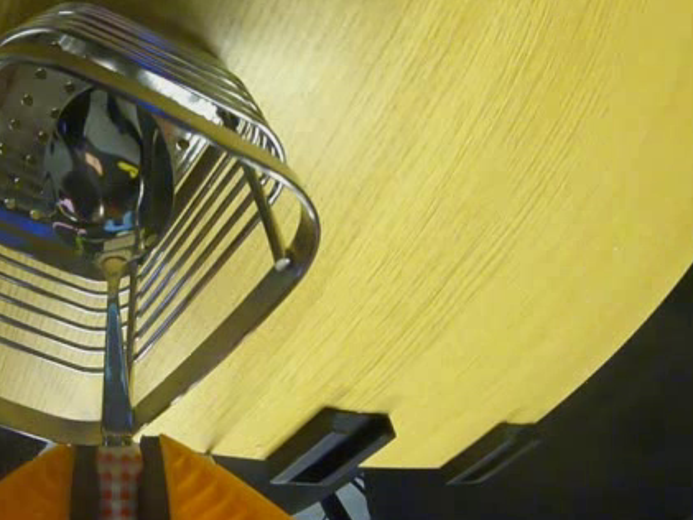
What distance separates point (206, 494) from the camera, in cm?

Approximately 10.8 centimeters.

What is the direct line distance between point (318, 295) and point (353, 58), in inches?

Approximately 4.6 inches.

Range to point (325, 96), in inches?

Approximately 7.2 inches.

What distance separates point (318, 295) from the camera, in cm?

Approximately 24.3 centimeters.

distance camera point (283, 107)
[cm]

Approximately 18.2 centimeters.

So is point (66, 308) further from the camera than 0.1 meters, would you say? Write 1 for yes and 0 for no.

1

